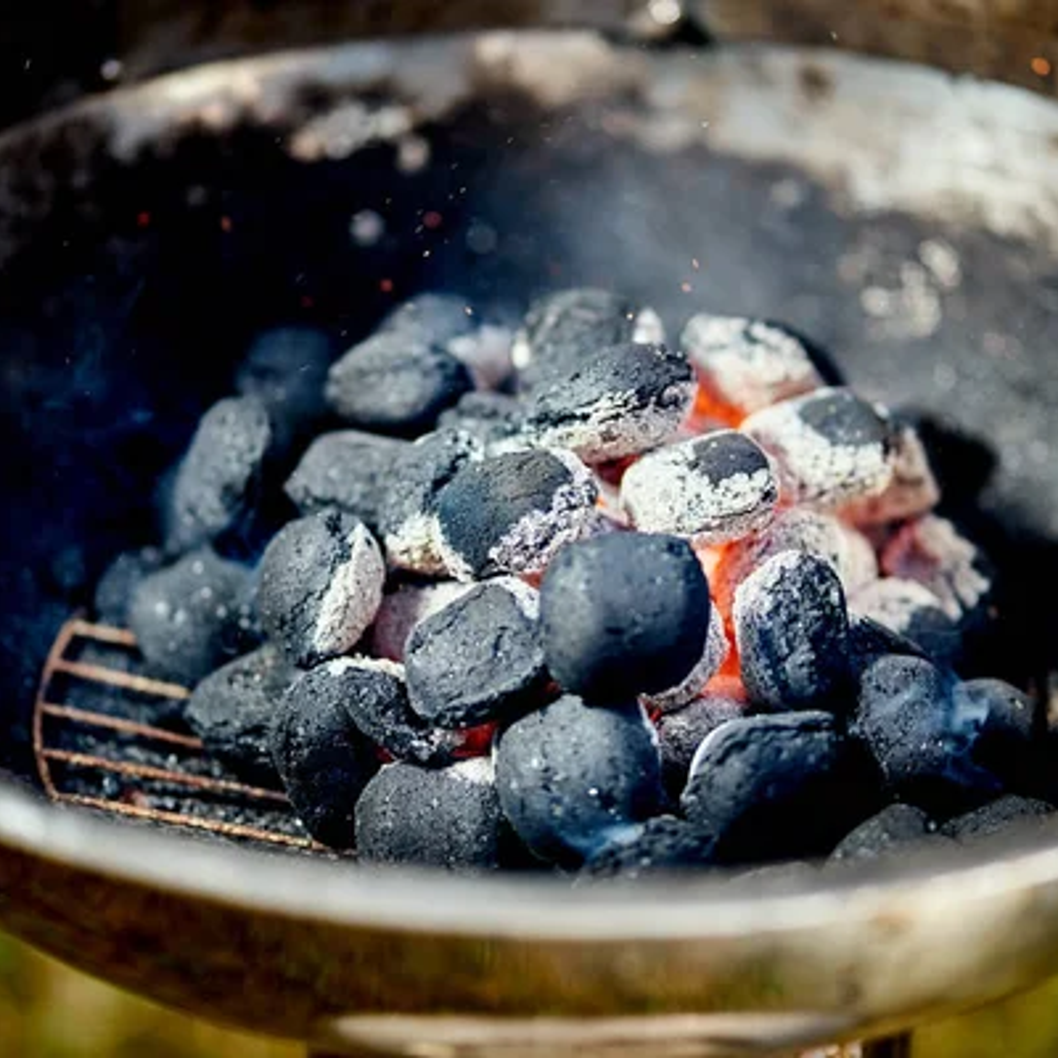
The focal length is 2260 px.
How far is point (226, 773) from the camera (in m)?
0.693
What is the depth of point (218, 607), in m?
0.702
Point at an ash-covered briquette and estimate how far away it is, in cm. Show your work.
Position in the image: (778, 786)
Opposite edges: (681, 800), (874, 773)
Span in pixels = √((874 - 681)² + (800 - 773)²) = 195 px
True span ≈ 5.1 cm
Distance = focal length × true span / span in pixels = 2260 × 5.1 / 195 = 59.1 cm
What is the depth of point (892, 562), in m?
0.725
